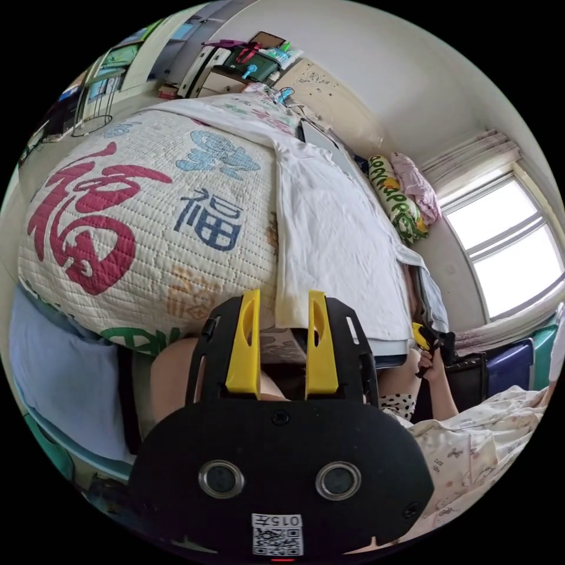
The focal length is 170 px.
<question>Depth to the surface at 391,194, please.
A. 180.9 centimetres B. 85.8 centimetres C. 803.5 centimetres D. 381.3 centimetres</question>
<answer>A</answer>
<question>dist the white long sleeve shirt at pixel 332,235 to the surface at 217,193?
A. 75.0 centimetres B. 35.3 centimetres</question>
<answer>B</answer>
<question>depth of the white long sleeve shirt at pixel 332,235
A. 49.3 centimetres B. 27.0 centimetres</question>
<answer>A</answer>
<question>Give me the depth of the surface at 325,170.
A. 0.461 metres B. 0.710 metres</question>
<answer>B</answer>
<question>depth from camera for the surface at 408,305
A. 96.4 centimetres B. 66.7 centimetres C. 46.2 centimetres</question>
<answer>A</answer>
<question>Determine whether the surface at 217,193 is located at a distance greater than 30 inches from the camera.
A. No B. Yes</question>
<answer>A</answer>
